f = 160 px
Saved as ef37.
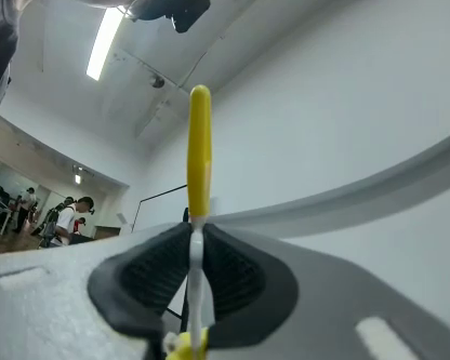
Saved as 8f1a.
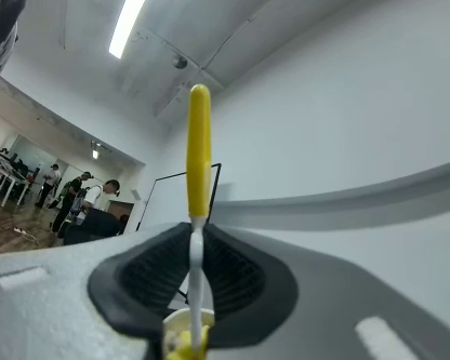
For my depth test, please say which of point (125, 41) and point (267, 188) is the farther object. point (125, 41)
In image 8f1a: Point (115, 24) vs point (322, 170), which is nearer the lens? point (322, 170)
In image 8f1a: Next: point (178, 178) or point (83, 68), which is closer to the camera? point (178, 178)
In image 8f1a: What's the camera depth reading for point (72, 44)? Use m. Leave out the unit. 1.61
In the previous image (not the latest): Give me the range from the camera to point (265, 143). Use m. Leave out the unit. 1.18
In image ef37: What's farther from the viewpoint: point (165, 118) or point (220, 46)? point (165, 118)
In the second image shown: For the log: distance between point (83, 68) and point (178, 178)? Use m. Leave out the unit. 3.26
